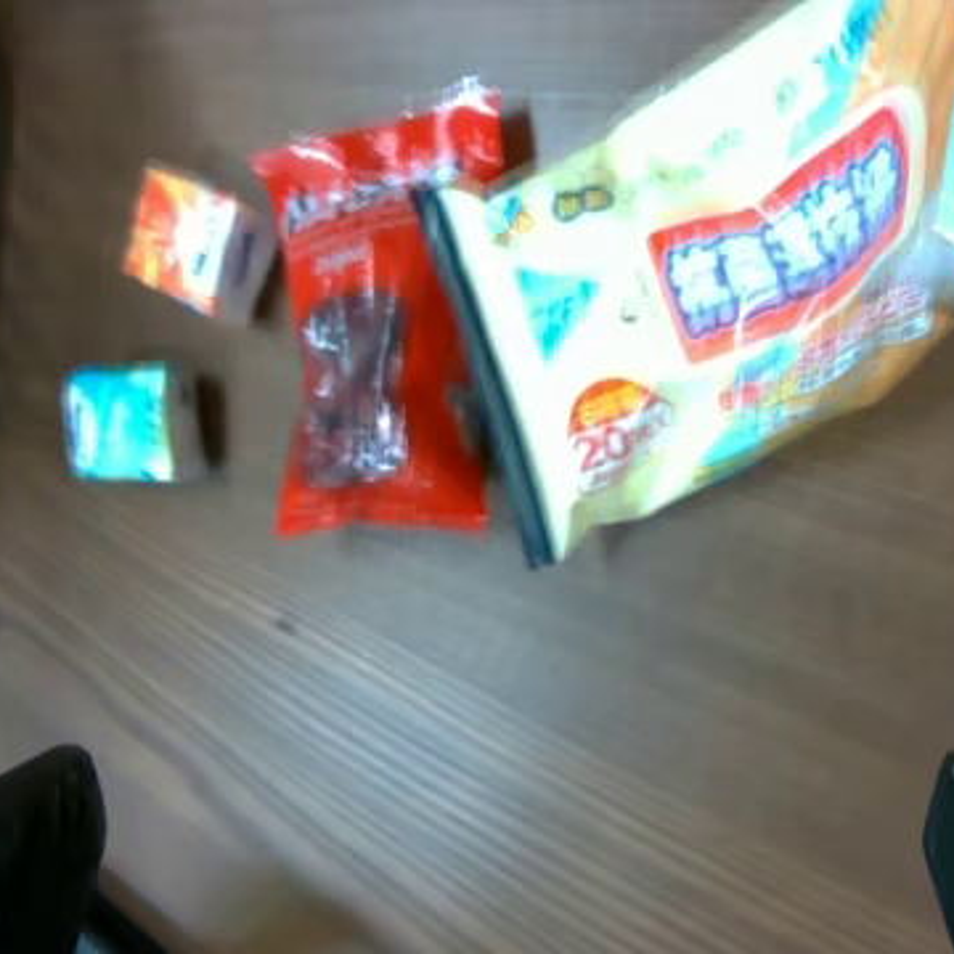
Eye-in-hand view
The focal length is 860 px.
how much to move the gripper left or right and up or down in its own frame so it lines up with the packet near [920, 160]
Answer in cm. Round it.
Right: 10cm and up: 5cm.
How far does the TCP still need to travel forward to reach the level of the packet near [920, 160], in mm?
154mm.
